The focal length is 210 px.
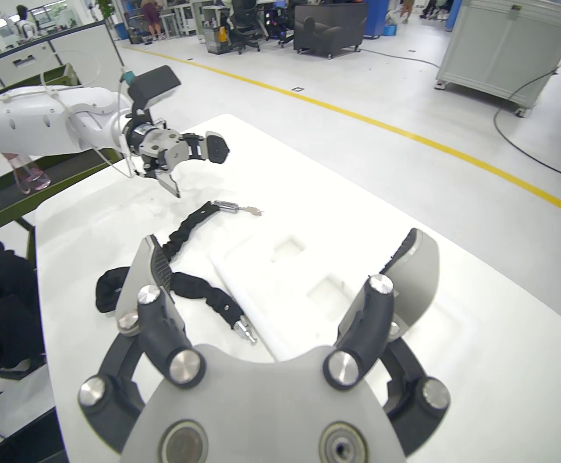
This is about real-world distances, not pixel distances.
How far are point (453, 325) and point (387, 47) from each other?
14.632 ft

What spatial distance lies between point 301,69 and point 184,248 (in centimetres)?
327.2

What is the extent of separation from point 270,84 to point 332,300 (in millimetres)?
2881

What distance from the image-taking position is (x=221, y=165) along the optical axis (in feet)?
1.684

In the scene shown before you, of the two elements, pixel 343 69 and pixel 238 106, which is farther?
pixel 343 69

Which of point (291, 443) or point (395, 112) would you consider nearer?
point (291, 443)

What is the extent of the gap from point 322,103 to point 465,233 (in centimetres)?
170.1

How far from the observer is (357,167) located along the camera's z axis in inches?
54.48

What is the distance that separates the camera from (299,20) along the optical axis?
9.695 feet

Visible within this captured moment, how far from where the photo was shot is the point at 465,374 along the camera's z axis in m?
0.225

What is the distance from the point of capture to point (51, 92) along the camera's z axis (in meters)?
0.287

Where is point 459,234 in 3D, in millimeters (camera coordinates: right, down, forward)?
(963, 57, 1002)

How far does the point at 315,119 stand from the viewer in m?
1.850

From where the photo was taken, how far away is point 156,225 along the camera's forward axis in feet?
1.365

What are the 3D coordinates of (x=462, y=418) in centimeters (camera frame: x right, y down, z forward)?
(21.7, 22.0, 20.1)

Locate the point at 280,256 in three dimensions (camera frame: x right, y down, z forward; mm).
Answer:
(14, 50, 320)

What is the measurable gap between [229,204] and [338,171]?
44.60 inches

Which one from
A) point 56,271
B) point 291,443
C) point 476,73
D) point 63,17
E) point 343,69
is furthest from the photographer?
point 63,17

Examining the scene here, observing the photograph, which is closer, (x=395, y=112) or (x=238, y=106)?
(x=395, y=112)

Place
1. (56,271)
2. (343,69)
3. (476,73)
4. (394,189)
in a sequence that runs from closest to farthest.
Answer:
(56,271) < (394,189) < (476,73) < (343,69)

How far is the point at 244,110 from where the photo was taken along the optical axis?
2.109 m

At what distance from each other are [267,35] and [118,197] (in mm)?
5051

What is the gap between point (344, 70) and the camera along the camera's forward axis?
258.8 cm
